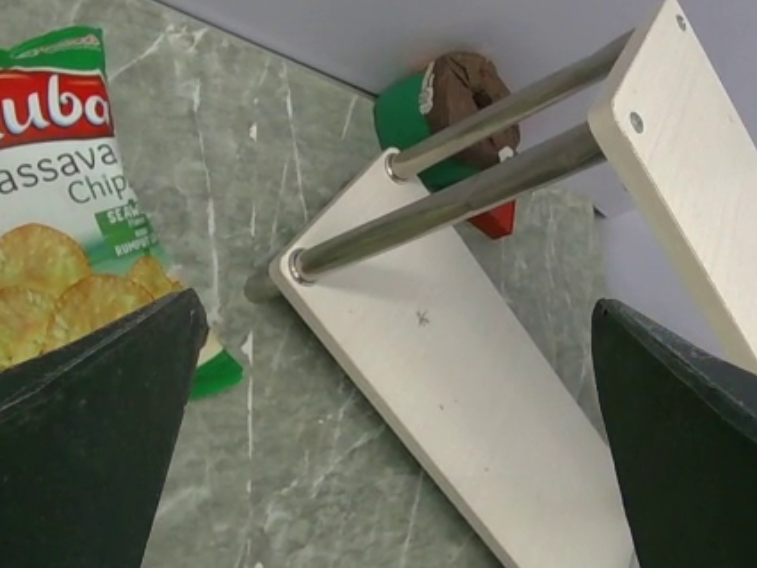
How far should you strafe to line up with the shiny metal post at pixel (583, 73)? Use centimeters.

12.3 cm to the right

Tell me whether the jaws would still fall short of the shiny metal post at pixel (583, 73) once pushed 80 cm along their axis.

nope

